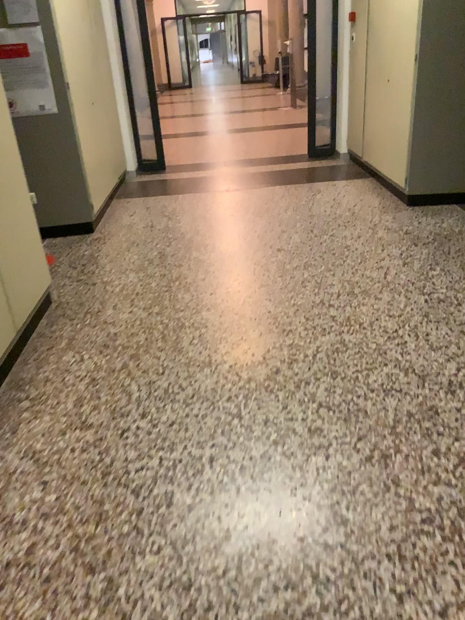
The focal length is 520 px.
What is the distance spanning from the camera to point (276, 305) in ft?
9.75

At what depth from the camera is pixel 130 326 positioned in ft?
9.37

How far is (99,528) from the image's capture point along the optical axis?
64.9 inches

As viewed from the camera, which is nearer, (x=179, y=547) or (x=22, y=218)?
(x=179, y=547)

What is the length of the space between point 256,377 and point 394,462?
0.73m

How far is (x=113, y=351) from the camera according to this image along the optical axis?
2.63m

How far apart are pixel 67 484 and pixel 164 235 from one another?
2694 mm

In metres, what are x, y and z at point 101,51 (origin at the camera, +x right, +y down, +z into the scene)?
(-1.24, -2.41, 4.93)

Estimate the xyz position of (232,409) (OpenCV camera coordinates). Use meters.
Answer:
(0.00, 0.44, 2.15)

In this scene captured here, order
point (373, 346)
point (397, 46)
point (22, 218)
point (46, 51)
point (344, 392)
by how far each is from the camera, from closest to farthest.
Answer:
point (344, 392) → point (373, 346) → point (22, 218) → point (46, 51) → point (397, 46)

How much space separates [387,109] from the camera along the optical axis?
4465mm

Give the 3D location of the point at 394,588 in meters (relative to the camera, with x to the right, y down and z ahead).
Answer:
(0.45, 0.78, 1.40)

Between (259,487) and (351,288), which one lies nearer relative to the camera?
(259,487)

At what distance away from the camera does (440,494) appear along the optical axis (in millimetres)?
1687

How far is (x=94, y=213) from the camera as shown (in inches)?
179

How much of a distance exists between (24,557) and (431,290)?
2428mm

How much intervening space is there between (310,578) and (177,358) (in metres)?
1.30

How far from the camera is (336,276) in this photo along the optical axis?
10.7 ft

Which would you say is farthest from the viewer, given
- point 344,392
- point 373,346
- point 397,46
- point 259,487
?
point 397,46

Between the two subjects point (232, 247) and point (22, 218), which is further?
point (232, 247)

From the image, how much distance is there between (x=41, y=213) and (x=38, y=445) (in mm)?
2601

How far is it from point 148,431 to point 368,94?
4.17 meters

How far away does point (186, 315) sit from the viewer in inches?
116
